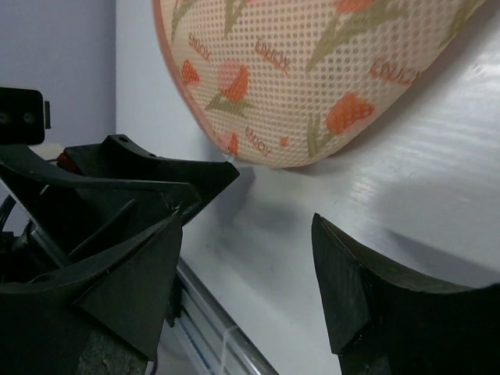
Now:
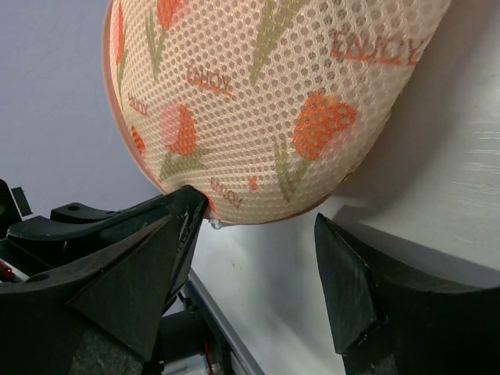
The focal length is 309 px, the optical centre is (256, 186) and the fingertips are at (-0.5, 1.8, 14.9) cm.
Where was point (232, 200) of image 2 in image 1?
[261, 149]
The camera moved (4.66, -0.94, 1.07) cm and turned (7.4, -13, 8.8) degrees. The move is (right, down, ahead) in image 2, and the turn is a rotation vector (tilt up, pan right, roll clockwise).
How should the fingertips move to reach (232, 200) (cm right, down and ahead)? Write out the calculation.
Same point in image 1: (261, 149)
Lens distortion: small
Corrected for the turn = (261, 149) rotated by (-7.4, 13, -8.8) degrees = (329, 183)
Parallax in x = 329 − 232 = 97 px
Pixels from centre = 329 − 256 = 73 px
Depth = (focal length × move right − pixels from centre × move ahead) / parallax = (309 × 4.66 − 73 × 1.07) / 97 = (1439.94 − 78.11) / 97 = 1361.83 / 97 = 14.0 cm
Right of the camera = (x − centre x) × depth / focal length = (232 − 256) × 14.0 / 309 = -1.1 cm
Down from the camera = (y − centre y) × depth / focal length = (200 − 186) × 14.0 / 309 = 0.6 cm
Offset = (right, down, depth) − fingertips = (-1.1, 0.6, 14.0) − (-0.5, 1.8, 14.9) = (-0.6, -1.2, -0.9) cm
Between the fingers? maybe
